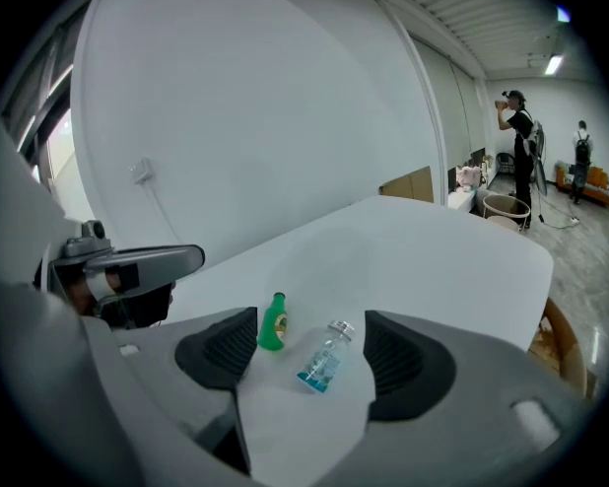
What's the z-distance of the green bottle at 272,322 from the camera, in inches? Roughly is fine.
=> Maybe 7 in.
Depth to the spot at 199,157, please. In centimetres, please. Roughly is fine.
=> Maybe 46 cm.
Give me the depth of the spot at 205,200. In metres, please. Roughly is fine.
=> That's 0.53 m.
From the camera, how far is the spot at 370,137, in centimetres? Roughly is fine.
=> The camera is 65 cm from the spot at 370,137.
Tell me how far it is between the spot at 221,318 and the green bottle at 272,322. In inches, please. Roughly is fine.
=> 6 in
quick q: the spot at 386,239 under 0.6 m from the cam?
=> yep
